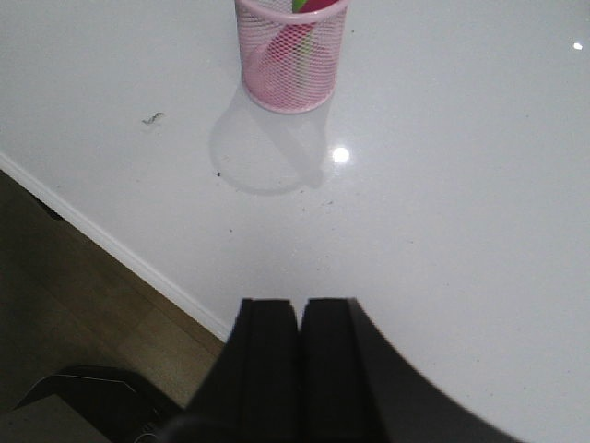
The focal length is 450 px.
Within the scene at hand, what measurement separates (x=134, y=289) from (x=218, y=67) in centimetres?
82.9

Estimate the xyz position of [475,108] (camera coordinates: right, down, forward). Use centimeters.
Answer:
(15.2, -8.5, 38.0)

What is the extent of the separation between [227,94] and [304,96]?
0.069 meters

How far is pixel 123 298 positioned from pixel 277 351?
108.6cm

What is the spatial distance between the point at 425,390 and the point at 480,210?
0.287 meters

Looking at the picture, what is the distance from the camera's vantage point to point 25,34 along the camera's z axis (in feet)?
1.328

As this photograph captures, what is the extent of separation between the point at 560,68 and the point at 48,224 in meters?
1.157

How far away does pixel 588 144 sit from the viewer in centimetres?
36.7

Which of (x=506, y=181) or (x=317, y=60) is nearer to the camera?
(x=317, y=60)

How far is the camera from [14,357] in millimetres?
1023

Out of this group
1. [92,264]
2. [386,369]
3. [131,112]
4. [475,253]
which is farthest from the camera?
[92,264]

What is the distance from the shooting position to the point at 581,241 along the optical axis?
330mm

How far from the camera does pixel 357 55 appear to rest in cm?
40.3

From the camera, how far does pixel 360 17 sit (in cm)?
42.3

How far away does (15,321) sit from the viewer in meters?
1.058

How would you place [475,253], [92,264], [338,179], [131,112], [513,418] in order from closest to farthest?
[513,418] < [475,253] < [338,179] < [131,112] < [92,264]

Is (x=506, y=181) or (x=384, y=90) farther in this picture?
(x=384, y=90)

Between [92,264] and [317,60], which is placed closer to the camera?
[317,60]

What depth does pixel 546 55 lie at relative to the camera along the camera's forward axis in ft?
1.337

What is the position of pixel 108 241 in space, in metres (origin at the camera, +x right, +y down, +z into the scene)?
(-0.130, 0.021, 0.322)

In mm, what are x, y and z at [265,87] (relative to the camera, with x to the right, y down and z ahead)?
(-21, -96, 353)

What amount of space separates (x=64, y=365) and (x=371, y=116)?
0.958 m

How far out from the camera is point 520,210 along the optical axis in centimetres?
33.9
